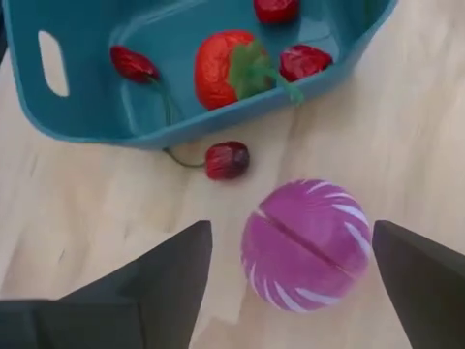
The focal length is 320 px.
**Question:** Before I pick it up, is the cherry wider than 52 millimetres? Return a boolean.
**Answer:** False

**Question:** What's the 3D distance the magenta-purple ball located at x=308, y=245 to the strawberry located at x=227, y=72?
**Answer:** 87 millimetres

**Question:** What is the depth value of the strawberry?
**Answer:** 146 millimetres

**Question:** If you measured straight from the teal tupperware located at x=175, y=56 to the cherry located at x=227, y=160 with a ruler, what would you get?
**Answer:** 76 millimetres

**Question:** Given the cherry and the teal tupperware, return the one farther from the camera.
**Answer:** The teal tupperware

